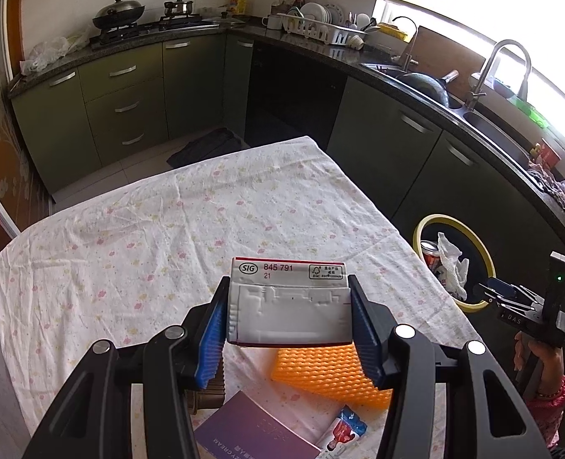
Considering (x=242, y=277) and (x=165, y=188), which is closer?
(x=242, y=277)

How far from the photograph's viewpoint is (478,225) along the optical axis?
680 millimetres

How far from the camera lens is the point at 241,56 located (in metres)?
1.17

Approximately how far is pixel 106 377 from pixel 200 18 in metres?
1.78

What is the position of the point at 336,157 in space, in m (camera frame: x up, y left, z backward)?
(0.312, -0.234, -1.056)

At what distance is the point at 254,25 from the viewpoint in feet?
4.09

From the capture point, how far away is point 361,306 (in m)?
0.09

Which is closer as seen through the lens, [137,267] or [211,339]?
[211,339]

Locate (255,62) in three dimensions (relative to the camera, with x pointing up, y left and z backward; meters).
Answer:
(0.868, 0.146, -1.123)

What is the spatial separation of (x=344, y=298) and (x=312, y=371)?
0.16 metres

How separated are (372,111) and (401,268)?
2.270 feet

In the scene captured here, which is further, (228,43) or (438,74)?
(228,43)

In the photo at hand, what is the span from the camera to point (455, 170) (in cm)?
67.3

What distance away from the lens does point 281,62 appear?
1.00 meters

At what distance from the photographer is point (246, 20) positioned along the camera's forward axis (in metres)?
1.35

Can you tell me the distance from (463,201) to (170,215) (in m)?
0.84

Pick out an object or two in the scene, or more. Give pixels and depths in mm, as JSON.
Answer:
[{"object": "creased cotton-like cloth", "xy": [188, 230], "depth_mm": 327}, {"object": "carton", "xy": [288, 305], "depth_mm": 97}, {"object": "orange sleeve", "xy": [329, 371], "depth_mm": 216}]

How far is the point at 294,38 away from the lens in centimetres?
101.3
